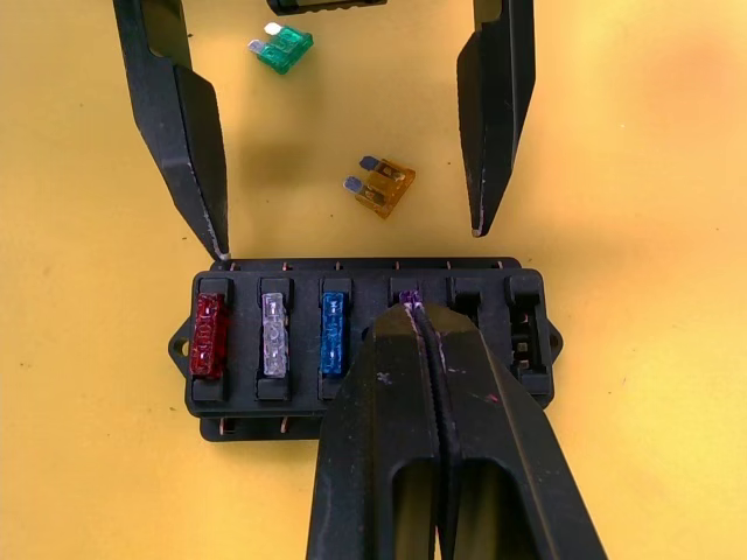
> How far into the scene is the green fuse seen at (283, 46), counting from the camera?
156 mm
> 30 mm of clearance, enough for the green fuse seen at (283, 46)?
Yes
